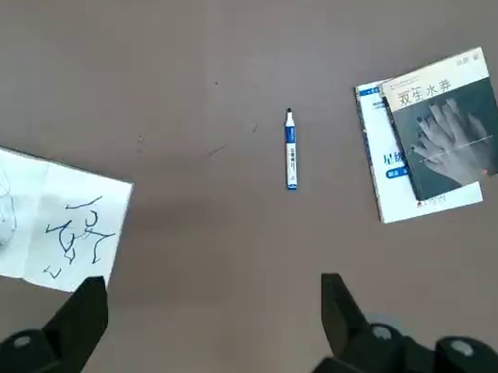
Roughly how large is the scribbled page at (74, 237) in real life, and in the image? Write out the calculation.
Real size ~ 20.7 cm
Endpoints: (61, 289), (91, 173)
Size in the image = sqrt((91 - 61)**2 + (289 - 173)**2) = 120 px
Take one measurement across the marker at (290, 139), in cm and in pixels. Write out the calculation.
Real size ~ 13.6 cm
Endpoints: (289, 108), (292, 189)
Size in the image = sqrt((292 - 289)**2 + (189 - 108)**2) = 81 px
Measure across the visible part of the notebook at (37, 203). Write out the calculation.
Real size ~ 21.1 cm
Endpoints: (18, 277), (49, 161)
Size in the image = sqrt((49 - 18)**2 + (277 - 161)**2) = 120 px
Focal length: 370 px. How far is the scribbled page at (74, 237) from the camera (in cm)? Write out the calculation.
Distance = focal length * real size / size in the image = 370 * 20.7 / 120 = 63.8 cm
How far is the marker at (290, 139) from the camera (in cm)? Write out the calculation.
Distance = focal length * real size / size in the image = 370 * 13.6 / 81 = 62.1 cm
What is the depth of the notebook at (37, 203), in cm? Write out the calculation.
Distance = focal length * real size / size in the image = 370 * 21.1 / 120 = 65.1 cm
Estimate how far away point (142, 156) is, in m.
0.613
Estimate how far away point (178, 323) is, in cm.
63.9
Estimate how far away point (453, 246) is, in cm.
63.0
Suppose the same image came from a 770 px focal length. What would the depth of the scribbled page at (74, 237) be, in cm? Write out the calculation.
Distance = focal length * real size / size in the image = 770 * 20.7 / 120 = 132.8 cm
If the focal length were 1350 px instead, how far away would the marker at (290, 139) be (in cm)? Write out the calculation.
Distance = focal length * real size / size in the image = 1350 * 13.6 / 81 = 226.7 cm
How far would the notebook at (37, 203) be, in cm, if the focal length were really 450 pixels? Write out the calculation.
Distance = focal length * real size / size in the image = 450 * 21.1 / 120 = 79.1 cm
